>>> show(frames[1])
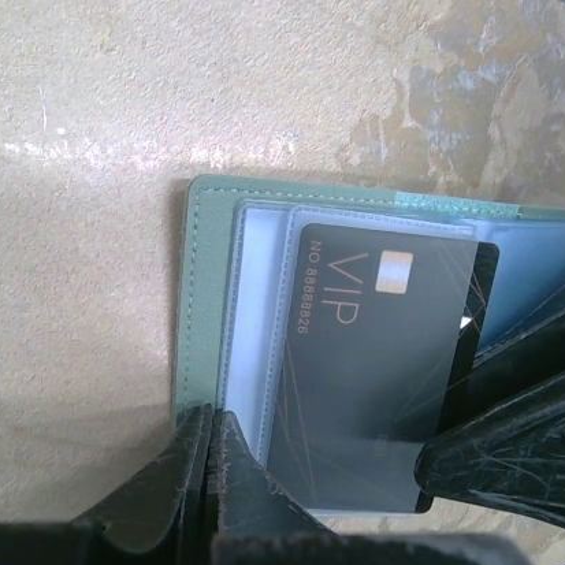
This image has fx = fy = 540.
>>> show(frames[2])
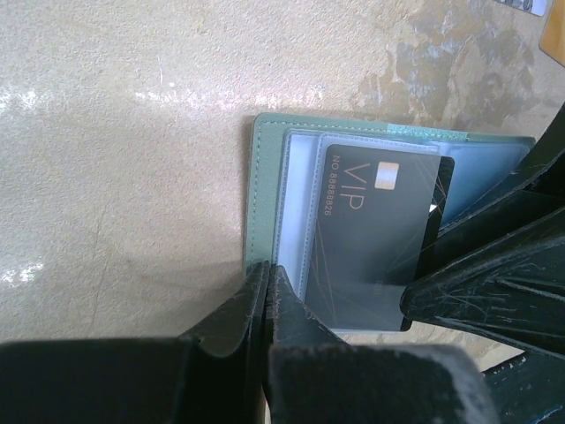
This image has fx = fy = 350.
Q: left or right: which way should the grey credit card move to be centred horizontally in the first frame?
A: Left.
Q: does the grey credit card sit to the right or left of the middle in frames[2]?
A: Right.
